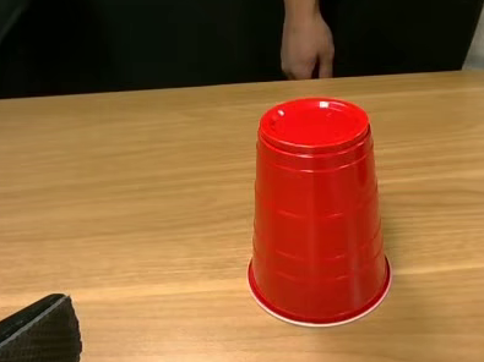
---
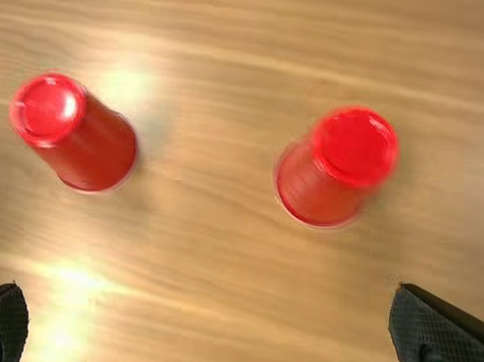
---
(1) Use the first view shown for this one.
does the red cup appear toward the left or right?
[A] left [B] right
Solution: [B] right
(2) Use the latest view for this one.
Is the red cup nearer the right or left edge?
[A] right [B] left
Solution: [B] left
